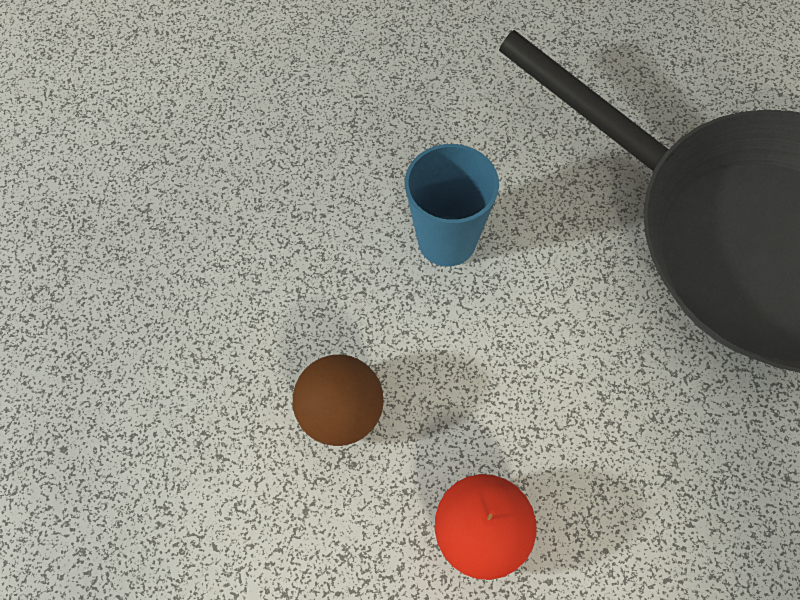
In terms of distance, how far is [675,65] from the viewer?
729 mm

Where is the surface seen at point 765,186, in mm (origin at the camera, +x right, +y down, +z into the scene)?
(319, -99, 665)

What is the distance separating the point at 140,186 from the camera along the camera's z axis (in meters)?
0.681

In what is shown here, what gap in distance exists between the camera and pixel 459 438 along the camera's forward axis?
1.899 ft

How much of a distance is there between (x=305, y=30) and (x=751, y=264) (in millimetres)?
470

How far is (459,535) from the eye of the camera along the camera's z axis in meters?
0.493

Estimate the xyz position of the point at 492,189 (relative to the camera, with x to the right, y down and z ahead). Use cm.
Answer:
(7.0, -8.4, 57.9)

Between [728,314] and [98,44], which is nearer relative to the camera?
[728,314]

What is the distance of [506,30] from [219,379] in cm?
43.8

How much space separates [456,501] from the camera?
1.652 ft

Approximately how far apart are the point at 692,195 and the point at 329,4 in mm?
401

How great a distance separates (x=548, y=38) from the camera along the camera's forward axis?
74.6 cm

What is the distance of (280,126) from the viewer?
70.6 centimetres

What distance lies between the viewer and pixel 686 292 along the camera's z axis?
62.3 centimetres

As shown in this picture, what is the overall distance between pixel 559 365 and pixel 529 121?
9.43 inches

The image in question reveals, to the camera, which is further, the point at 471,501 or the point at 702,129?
the point at 702,129

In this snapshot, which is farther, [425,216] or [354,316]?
[354,316]

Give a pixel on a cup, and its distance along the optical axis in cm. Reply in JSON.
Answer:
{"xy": [450, 196], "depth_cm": 63.5}
